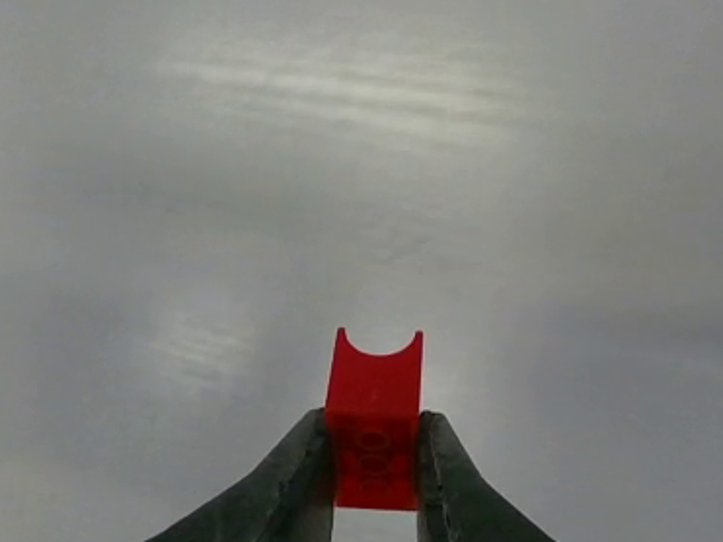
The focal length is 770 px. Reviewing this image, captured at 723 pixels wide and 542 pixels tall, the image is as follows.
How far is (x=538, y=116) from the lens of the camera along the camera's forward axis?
0.755 ft

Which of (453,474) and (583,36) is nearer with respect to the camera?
(453,474)

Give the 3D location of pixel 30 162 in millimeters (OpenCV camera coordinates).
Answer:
(-118, -38, 283)

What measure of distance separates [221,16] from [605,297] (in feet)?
0.49

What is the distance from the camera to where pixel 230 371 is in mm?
273

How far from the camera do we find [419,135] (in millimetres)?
241

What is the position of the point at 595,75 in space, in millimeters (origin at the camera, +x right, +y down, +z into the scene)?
(68, -57, 224)

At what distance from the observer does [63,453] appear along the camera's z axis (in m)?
0.30

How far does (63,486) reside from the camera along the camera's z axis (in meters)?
0.30

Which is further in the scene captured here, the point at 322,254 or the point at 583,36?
the point at 322,254

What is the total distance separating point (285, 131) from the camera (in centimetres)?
25.4

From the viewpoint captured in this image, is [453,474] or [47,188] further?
[47,188]

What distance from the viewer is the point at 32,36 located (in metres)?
0.28

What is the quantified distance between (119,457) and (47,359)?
0.05 m

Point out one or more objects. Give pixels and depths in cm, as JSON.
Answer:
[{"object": "tiny red lego", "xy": [375, 416], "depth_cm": 13.4}]

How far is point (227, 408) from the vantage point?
0.28m

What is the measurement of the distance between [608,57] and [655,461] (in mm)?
124

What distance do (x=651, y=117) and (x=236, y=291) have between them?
0.474 feet
